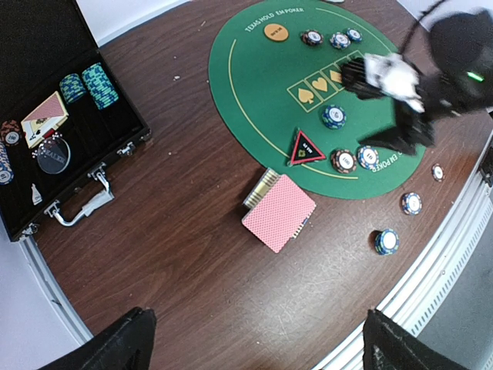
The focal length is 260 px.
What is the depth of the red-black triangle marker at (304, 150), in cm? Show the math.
Actual span ≈ 5.6 cm
Edge pixels: (293, 147), (326, 156)
Span in the image = √((326 − 293)² + (156 − 147)²) = 34 px
Distance from the camera = focal length × actual span / span in the image = 260 × 5.6 / 34 = 42.8 cm
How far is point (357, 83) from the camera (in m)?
0.228
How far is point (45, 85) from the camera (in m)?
0.334
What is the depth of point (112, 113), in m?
0.357
